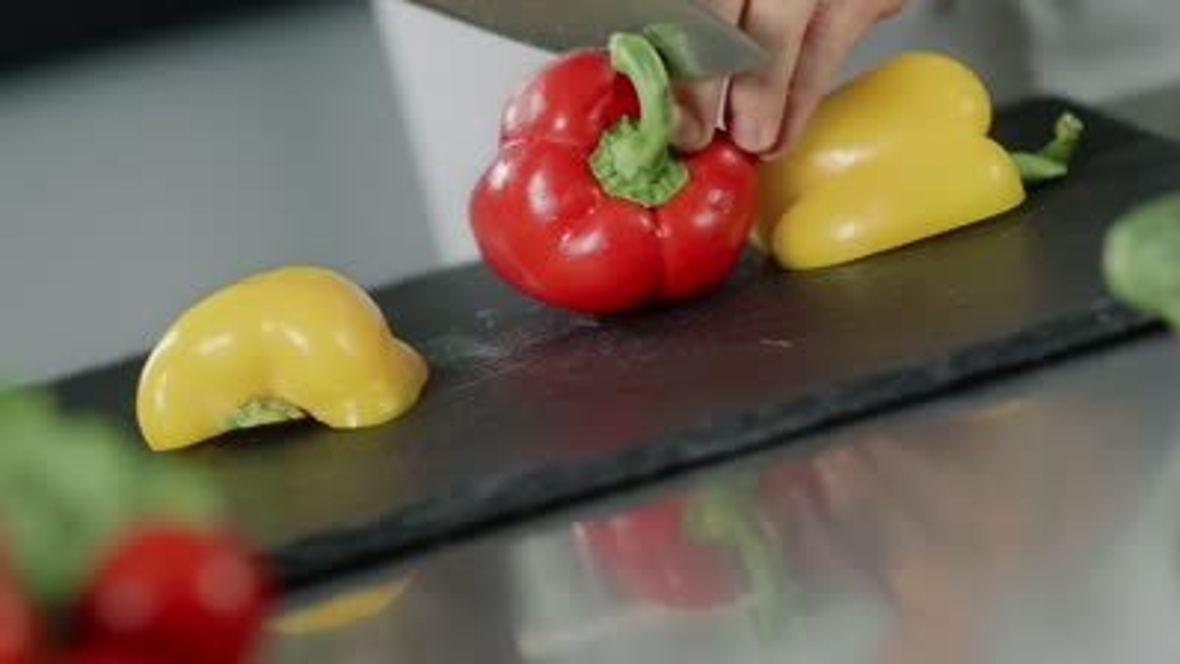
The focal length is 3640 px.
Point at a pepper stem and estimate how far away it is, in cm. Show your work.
Pixel: (641, 137)
Edges: (635, 34), (644, 206)
Size in pixels = √((644 − 635)² + (206 − 34)²) = 172 px
True size ≈ 5.0 cm
Depth = focal length × true size / size in pixels = 3640 × 5.0 / 172 = 105.8 cm
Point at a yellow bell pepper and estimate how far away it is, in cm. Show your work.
Pixel: (896, 164)
Edges: (757, 217), (1071, 117)
Size in pixels = √((1071 − 757)² + (217 − 117)²) = 330 px
True size ≈ 10.0 cm
Depth = focal length × true size / size in pixels = 3640 × 10.0 / 330 = 110.3 cm
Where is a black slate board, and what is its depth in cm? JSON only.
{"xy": [686, 369], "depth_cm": 99.8}
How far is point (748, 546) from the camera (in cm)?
87.4
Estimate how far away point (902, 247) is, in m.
1.08
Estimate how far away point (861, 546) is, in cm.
86.1
